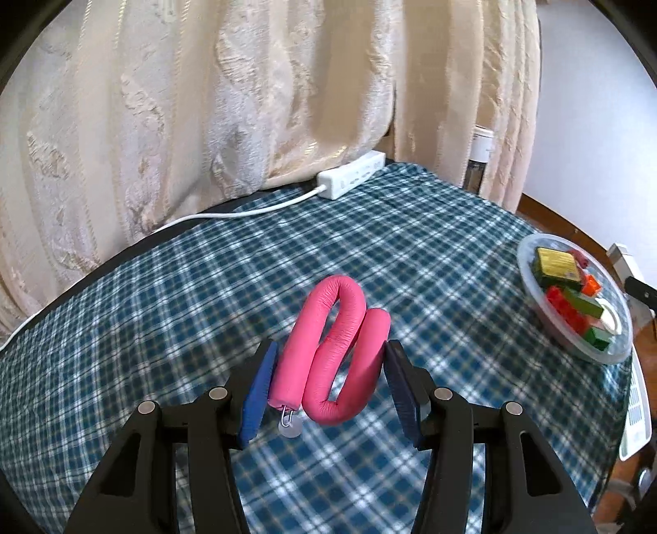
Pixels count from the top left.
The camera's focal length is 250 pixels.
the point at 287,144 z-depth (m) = 0.409
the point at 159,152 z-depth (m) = 0.277
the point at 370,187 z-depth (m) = 0.436
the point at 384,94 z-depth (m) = 0.318
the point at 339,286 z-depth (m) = 0.135
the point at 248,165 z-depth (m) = 0.340
